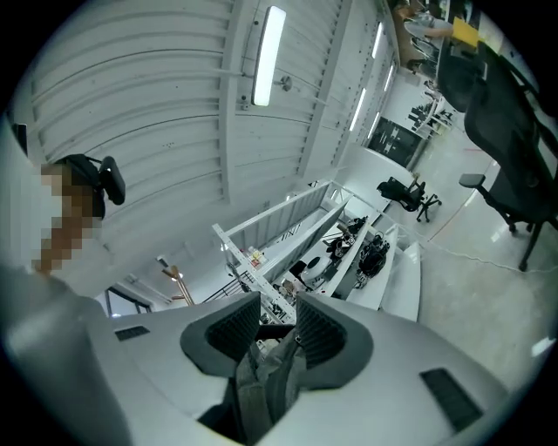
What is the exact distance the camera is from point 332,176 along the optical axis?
14.840ft

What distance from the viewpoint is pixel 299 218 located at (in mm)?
2022

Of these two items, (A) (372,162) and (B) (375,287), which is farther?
(A) (372,162)

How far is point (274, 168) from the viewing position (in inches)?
93.23

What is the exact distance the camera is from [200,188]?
154.4cm

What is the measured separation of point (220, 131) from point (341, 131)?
3.40m

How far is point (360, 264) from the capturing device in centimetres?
132.7

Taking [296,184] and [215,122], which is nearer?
[215,122]

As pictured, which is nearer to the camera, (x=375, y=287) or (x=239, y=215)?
(x=375, y=287)

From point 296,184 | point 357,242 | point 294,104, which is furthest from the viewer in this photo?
point 296,184

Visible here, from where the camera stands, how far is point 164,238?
57.90 inches

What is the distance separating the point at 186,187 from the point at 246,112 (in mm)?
1193

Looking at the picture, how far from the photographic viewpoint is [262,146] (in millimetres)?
1861

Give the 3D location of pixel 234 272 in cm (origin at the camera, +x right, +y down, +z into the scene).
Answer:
(-46.7, 48.0, 129.1)

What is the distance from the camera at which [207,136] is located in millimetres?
1208

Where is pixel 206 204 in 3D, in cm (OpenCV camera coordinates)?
(-107.2, -31.9, 175.9)

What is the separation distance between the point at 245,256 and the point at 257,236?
53.1 centimetres

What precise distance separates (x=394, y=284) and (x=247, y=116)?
302.2 centimetres

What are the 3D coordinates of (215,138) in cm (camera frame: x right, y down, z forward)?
(-75.4, -102.7, 129.4)

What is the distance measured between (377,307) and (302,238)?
2.524 ft

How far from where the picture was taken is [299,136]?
2.25 meters

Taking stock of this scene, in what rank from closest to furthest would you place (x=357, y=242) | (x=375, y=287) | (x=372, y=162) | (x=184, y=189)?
(x=375, y=287)
(x=357, y=242)
(x=184, y=189)
(x=372, y=162)

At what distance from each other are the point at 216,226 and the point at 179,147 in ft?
3.23
